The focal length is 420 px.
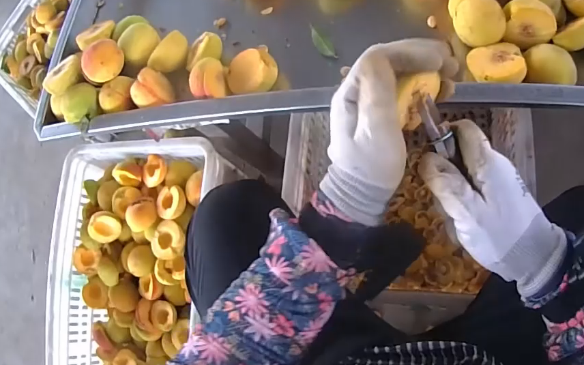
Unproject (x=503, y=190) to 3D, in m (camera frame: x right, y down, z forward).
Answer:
(0.142, 0.004, 0.259)

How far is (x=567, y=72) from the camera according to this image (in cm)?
37.9

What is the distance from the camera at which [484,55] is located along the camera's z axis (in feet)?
1.342

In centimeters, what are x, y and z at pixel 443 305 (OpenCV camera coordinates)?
(28.6, 23.3, 73.8)

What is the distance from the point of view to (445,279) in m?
0.705

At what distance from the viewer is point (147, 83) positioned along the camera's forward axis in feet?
1.654

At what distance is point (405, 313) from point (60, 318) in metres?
0.689

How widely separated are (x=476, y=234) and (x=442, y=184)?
42 millimetres

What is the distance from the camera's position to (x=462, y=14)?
16.45 inches

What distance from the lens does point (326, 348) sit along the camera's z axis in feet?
1.411

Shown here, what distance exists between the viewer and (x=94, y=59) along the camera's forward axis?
495 millimetres

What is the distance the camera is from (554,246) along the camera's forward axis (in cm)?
25.2

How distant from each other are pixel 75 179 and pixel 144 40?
384 mm

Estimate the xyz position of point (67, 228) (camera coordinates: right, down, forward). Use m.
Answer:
(-0.452, 0.083, 0.754)

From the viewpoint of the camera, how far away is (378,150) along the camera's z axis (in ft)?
0.896

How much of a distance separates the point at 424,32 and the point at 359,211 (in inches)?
12.78
